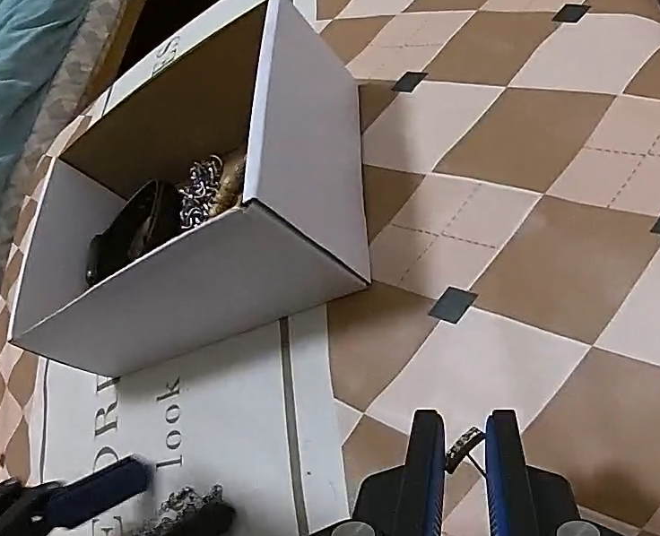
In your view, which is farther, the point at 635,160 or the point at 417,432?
the point at 635,160

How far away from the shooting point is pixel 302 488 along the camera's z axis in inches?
7.81

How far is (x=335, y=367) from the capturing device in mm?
211

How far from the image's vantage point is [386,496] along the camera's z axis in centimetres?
9.0

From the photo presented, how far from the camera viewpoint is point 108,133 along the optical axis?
0.293m

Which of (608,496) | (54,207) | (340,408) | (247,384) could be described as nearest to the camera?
(608,496)

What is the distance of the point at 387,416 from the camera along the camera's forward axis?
0.621ft

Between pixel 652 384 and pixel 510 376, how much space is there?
0.151 feet

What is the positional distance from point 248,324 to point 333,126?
9.2cm

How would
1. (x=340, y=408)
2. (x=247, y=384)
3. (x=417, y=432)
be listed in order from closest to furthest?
(x=417, y=432)
(x=340, y=408)
(x=247, y=384)

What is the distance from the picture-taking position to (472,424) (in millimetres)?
169

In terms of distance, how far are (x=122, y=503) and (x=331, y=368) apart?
14.7cm

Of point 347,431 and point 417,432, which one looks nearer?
point 417,432

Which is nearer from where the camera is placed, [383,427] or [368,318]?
[383,427]

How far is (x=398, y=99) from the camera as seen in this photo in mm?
252

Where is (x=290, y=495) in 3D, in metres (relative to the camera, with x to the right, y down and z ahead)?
(-0.018, 0.086, 0.200)

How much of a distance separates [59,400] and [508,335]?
29.7cm

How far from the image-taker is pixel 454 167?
216 millimetres

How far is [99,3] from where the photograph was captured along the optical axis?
83.0cm

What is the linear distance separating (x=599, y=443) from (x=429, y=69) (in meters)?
0.184

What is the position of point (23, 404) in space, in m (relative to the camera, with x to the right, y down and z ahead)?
(-0.239, 0.097, 0.366)

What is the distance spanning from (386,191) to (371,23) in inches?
4.84

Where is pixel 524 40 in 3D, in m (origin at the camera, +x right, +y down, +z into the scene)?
(0.082, -0.104, 0.223)
